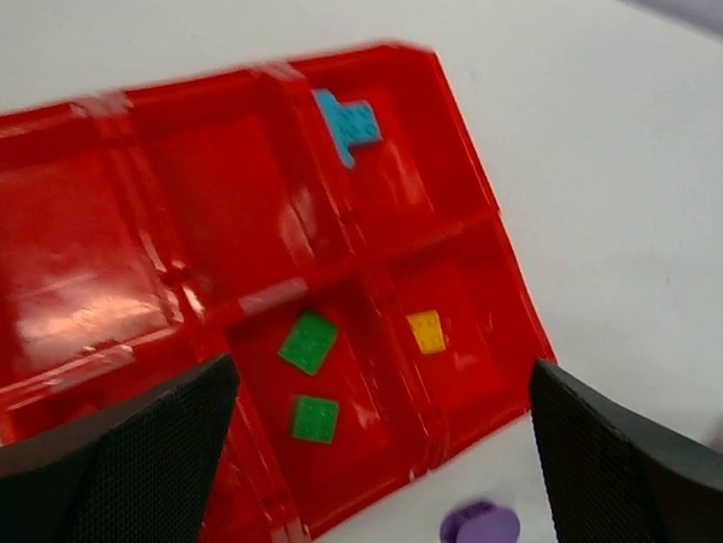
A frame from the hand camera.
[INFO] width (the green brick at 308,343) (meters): 0.034
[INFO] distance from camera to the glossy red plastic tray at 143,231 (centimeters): 33.3
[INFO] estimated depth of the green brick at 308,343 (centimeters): 42.6
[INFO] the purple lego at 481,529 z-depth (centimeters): 45.8
